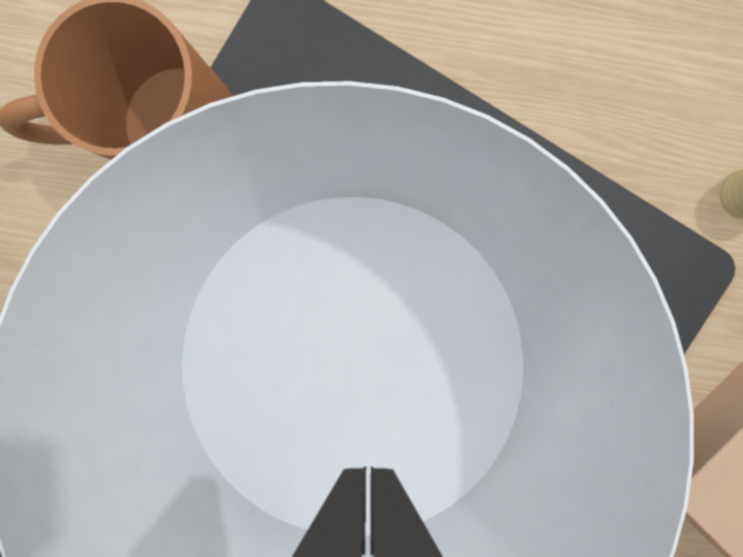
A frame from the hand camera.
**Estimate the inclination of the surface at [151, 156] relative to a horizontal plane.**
86 degrees

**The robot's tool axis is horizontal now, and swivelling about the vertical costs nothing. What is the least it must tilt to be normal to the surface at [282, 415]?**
90 degrees

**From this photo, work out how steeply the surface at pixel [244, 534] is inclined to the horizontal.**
78 degrees

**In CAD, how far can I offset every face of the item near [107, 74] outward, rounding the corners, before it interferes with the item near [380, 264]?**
2.3 centimeters

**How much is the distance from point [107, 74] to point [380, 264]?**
17.6 centimeters

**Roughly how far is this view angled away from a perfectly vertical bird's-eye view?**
2 degrees

